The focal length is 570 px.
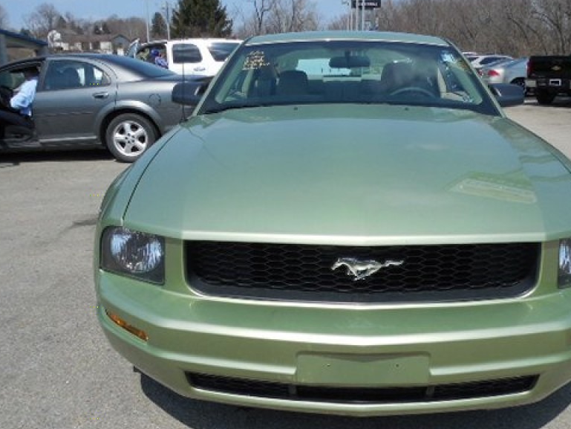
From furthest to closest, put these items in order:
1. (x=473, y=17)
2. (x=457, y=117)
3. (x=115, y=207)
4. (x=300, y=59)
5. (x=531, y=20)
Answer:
1. (x=473, y=17)
2. (x=531, y=20)
3. (x=300, y=59)
4. (x=457, y=117)
5. (x=115, y=207)

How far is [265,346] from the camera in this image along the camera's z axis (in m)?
1.76

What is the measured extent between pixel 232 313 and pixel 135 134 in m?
6.85

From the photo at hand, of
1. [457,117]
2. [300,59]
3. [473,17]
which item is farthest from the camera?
[473,17]

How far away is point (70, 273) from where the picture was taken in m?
4.04

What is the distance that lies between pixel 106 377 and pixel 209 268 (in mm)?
1095

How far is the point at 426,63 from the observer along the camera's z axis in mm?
3522

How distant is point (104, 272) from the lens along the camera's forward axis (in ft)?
7.01

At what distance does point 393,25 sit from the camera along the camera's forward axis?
5664cm

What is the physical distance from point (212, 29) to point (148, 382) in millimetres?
49047

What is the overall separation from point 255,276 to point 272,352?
27 cm

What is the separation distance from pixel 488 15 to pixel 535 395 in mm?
45167

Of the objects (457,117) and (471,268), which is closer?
(471,268)

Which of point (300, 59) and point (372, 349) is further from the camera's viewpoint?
point (300, 59)

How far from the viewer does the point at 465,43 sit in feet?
154

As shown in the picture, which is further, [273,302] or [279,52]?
[279,52]

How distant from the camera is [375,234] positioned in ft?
5.81

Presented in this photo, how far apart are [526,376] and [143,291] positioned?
4.37 ft

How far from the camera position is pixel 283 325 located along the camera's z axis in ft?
5.84

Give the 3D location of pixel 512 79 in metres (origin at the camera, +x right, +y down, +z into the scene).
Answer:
(8.33, -4.96, 20.34)

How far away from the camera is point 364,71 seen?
350 cm

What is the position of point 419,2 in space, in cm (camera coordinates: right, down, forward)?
(1281, -2025, 5371)

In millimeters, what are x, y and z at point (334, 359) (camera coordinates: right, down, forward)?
(152, 447, 1737)
